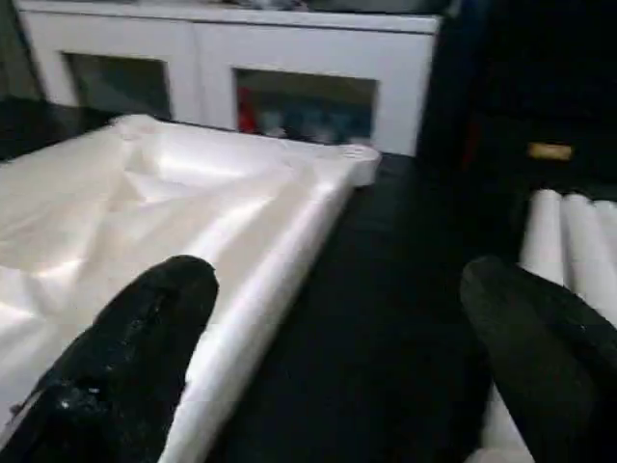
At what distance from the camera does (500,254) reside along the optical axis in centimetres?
39.6

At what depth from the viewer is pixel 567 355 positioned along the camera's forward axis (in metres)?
0.063

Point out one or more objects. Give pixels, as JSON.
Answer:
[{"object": "legs", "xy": [569, 241]}]
